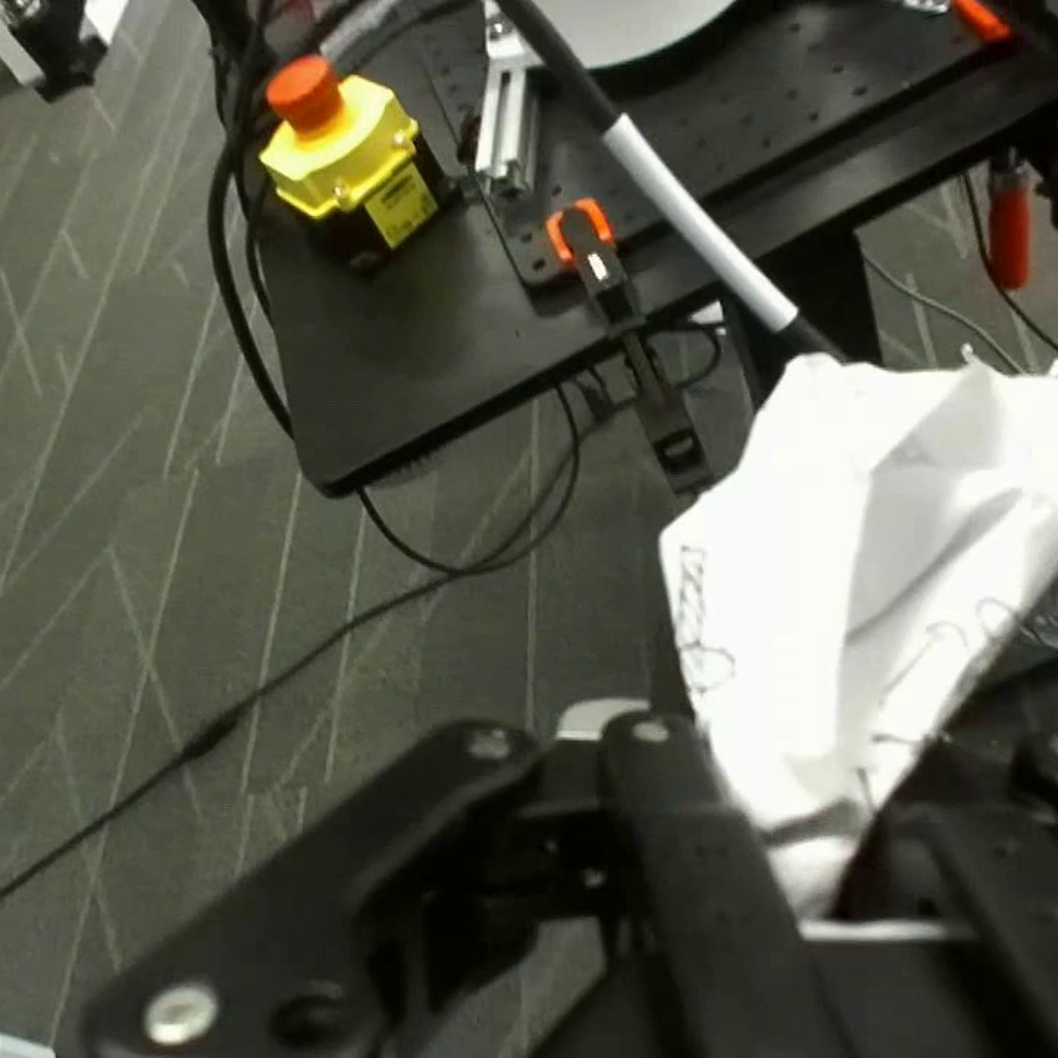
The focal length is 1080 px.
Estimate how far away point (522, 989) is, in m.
1.118
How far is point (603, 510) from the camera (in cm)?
142.4
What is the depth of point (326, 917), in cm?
9.4
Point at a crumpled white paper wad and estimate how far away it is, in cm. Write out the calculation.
Location: (883, 560)
Edge pixels: (741, 463), (992, 662)
Span in the image = √((992 − 741)² + (662 − 463)²) = 320 px
True span ≈ 4.1 cm
Distance from the camera = focal length × true span / span in the image = 1080 × 4.1 / 320 = 13.8 cm
